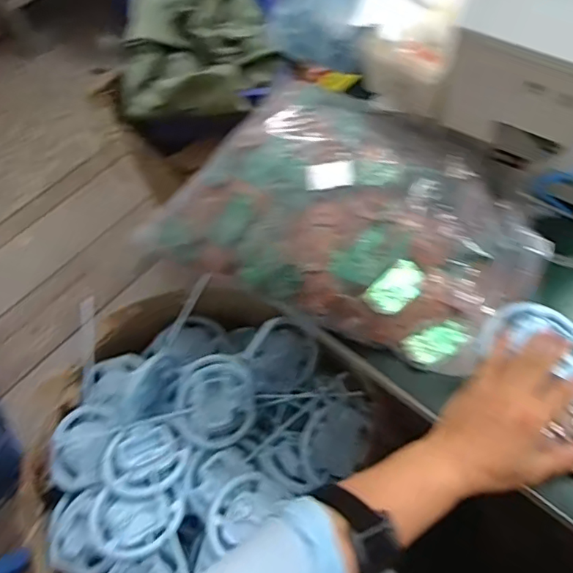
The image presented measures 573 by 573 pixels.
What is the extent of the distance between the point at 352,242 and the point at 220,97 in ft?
2.04

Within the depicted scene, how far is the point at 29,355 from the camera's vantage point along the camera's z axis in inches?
59.14

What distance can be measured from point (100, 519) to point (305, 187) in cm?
47.5

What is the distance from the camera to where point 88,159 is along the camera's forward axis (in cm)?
184.1

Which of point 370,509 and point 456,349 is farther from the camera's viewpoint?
point 456,349

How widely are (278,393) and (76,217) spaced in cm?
121.4

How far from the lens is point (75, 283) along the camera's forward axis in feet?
5.17

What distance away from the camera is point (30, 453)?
729 mm

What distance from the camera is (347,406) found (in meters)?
0.74

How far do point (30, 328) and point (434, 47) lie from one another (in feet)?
4.53

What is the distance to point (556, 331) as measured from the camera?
1.577 ft

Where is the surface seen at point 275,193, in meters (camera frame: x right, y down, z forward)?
(-0.009, -0.096, 0.531)

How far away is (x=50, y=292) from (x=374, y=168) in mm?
1312

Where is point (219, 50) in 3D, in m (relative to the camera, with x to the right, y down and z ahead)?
(-0.135, -0.486, 1.042)

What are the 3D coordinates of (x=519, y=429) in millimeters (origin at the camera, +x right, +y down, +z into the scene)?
(190, 115, 417)

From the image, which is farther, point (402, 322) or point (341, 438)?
point (341, 438)

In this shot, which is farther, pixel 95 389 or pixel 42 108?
pixel 42 108

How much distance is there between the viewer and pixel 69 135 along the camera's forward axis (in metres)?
1.94

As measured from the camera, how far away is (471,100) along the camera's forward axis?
50.7 cm

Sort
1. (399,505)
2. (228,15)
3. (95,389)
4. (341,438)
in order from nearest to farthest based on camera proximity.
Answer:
(399,505)
(341,438)
(95,389)
(228,15)

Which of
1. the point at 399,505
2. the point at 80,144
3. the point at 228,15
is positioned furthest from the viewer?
the point at 80,144

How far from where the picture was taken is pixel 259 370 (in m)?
0.77

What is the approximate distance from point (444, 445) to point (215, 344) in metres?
0.50
